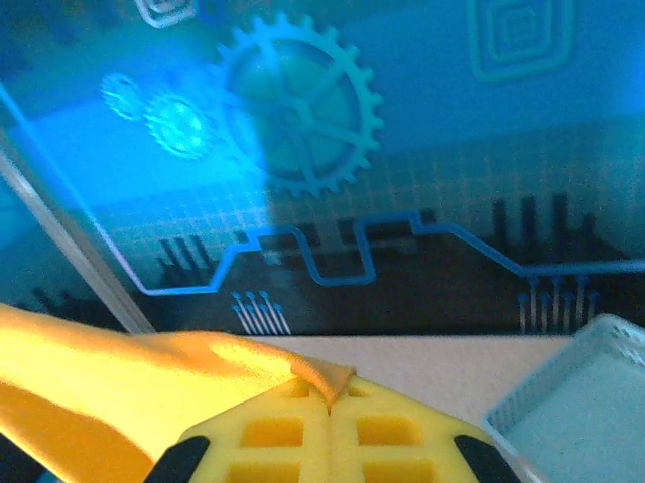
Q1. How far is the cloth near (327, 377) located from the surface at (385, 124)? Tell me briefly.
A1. Looks like 55.2cm.

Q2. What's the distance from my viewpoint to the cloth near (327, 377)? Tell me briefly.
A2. About 8.4cm from the camera.

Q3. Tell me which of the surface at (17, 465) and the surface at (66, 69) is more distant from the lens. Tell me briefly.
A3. The surface at (17, 465) is more distant.

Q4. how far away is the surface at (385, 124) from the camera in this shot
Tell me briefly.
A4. Looks like 58.7cm.

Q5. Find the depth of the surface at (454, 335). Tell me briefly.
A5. It's about 80.0cm away.

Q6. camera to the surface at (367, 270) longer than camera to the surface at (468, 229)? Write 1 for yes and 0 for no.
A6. 1

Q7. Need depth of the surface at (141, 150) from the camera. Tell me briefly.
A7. I'd estimate 72.6cm.

